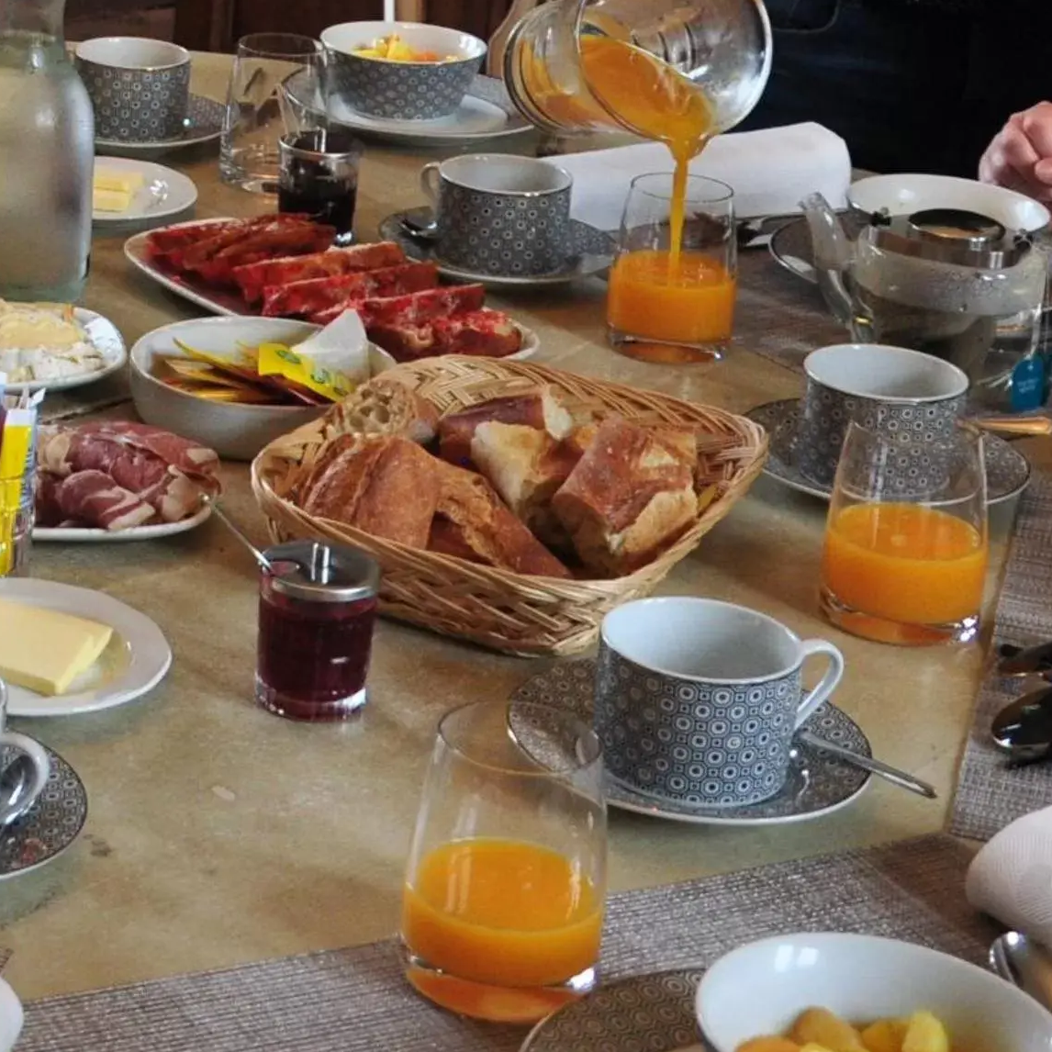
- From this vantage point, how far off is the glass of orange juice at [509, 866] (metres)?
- 1.469 metres
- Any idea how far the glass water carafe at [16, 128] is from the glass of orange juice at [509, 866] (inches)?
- 31.0 inches
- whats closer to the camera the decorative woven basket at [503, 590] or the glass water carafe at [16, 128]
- the decorative woven basket
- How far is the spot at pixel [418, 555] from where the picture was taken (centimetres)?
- 171.7 centimetres
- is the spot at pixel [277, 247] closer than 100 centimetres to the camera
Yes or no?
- no
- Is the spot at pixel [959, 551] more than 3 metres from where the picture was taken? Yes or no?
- no
